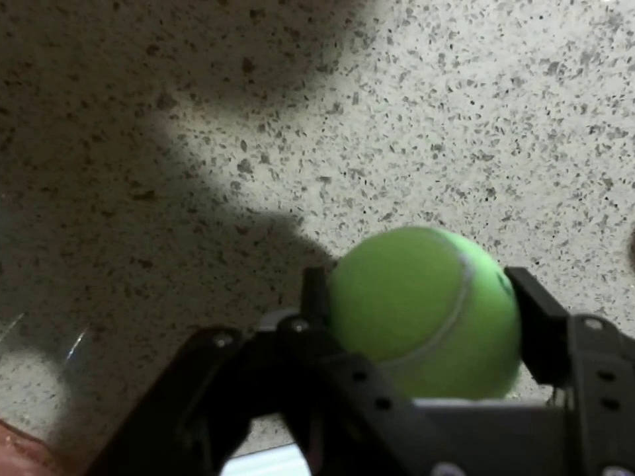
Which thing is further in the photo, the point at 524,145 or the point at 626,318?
the point at 626,318

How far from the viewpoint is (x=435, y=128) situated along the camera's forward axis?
0.300 m

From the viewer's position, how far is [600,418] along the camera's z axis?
8.2 cm

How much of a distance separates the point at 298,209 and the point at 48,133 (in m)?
0.158

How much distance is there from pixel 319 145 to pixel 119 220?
14.1 centimetres

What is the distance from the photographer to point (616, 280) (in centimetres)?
35.4

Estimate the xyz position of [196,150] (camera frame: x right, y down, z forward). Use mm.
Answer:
(-75, -54, 302)

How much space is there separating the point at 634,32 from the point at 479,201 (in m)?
0.127

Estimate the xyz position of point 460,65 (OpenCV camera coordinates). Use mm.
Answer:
(84, -101, 283)

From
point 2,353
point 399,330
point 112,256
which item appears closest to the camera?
point 399,330

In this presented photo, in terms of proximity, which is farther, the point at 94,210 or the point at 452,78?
the point at 94,210

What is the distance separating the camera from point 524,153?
30.8 centimetres

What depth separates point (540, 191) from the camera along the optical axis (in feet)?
1.052

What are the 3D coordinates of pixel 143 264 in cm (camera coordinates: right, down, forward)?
(-12.1, 1.8, 33.8)

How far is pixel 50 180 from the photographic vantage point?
1.008ft

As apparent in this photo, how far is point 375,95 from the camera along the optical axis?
290 mm

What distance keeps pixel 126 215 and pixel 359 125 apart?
0.532 ft

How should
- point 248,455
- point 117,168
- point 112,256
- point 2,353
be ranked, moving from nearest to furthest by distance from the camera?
point 117,168 < point 112,256 < point 2,353 < point 248,455

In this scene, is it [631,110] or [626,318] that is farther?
[626,318]

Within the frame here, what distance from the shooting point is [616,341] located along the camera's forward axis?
11.5cm

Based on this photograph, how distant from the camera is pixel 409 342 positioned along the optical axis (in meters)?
0.135

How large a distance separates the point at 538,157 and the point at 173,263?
25.3 cm
